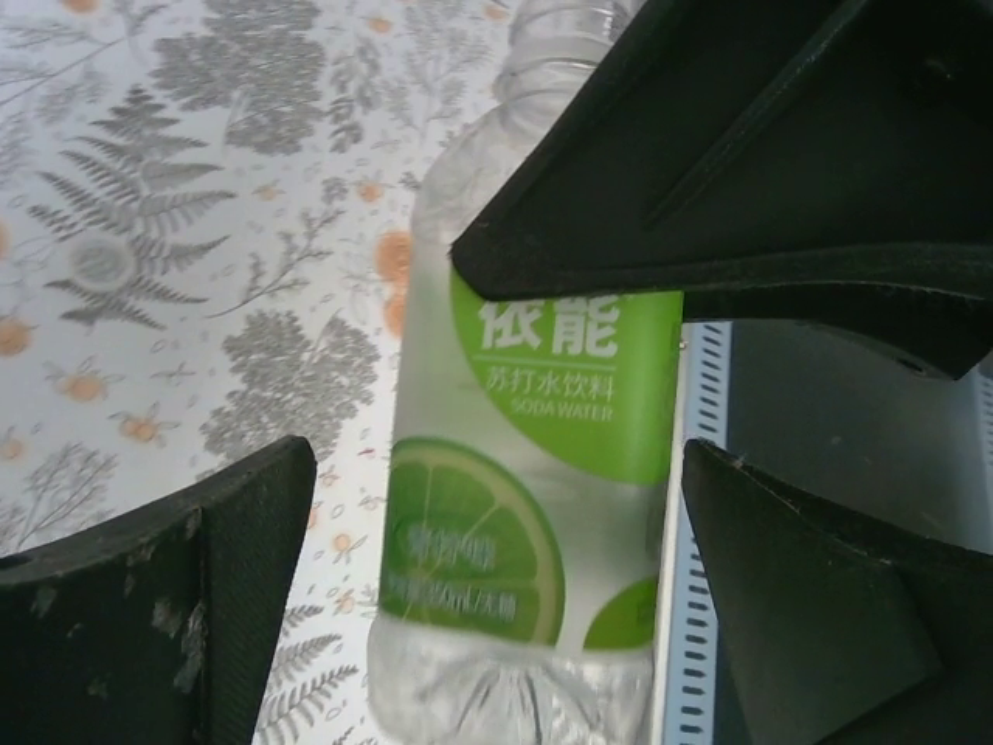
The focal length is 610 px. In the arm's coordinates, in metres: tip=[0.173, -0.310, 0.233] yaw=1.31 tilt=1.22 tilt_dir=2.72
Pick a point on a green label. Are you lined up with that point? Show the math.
Green label: pixel (577, 371)
Going straight down, the gripper lands at: (495, 450)
Gap right in the image ≈ -0.002 m
Gap up in the image ≈ 0.007 m
Image right, in the arm's axes = (cos(yaw), sin(yaw)) = (cos(1.31), sin(1.31)) = (0.258, 0.966)
Image up, in the arm's axes = (-sin(yaw), cos(yaw)) = (-0.966, 0.258)
Move = gap right × image right + gap up × image up = -0.002 × (0.258, 0.966) + 0.007 × (-0.966, 0.258) = (-0.007, 0.000) m
Goal = tip + move = (0.173, -0.310) + (-0.007, 0.000) = (0.166, -0.310) m
Length of the move = √((-0.007)² + 0.000²) = 0.007 m
Lined up (within 0.02 m)? 0.007 < 0.02, so yes
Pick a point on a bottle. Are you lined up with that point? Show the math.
Bottle: pixel (512, 635)
Going straight down, the gripper lands at: (495, 450)
Gap right in the image ≈ -0.008 m, after correcting for the viewing angle (in raw pixels, the point is right of the landing spot)
Gap up in the image ≈ -0.039 m
Image right, in the arm's axes = (cos(yaw), sin(yaw)) = (cos(1.31), sin(1.31)) = (0.258, 0.966)
Image up, in the arm's axes = (-sin(yaw), cos(yaw)) = (-0.966, 0.258)
Move = gap right × image right + gap up × image up = -0.008 × (0.258, 0.966) + (-0.039) × (-0.966, 0.258) = (0.036, -0.018) m
Goal = tip + move = (0.173, -0.310) + (0.036, -0.018) = (0.209, -0.328) m
Length of the move = √(0.036² + (-0.018)²) = 0.040 m
Lined up (within 0.02 m)? 0.040 ≥ 0.02, so no
